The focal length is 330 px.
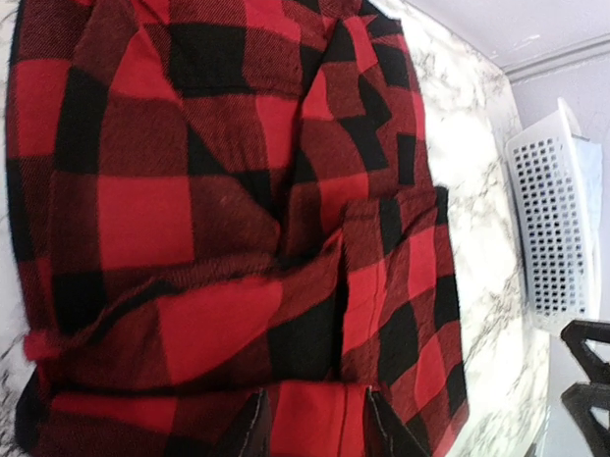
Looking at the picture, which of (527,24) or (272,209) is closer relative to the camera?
(272,209)

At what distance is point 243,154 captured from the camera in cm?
15.3

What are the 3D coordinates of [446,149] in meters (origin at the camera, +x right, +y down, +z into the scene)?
(0.134, -0.076, 0.291)

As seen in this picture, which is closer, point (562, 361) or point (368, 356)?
point (368, 356)

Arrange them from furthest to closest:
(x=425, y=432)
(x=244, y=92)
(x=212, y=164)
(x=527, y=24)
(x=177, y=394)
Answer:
(x=527, y=24)
(x=425, y=432)
(x=244, y=92)
(x=212, y=164)
(x=177, y=394)

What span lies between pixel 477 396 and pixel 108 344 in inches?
13.79

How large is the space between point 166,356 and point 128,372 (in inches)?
0.56

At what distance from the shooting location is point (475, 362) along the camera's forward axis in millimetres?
289

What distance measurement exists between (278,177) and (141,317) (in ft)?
0.319

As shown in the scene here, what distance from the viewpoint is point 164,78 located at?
0.130 m

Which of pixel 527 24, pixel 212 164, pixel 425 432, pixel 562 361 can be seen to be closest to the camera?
pixel 212 164

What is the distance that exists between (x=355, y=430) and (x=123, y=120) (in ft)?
0.509

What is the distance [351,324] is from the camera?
14.4 centimetres

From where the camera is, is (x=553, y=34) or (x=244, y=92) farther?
(x=553, y=34)

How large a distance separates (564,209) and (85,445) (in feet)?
1.543

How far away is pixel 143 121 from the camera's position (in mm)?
119

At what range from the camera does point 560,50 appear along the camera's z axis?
42.9 cm

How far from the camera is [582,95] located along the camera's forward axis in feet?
1.460

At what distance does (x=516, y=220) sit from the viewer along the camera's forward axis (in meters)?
0.398

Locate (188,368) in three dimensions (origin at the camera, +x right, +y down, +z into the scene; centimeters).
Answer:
(-3.6, 4.3, 9.2)

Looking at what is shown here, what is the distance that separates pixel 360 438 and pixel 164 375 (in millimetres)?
83

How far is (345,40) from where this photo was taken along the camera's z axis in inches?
7.64

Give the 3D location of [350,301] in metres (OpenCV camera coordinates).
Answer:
(0.019, 0.031, 0.139)
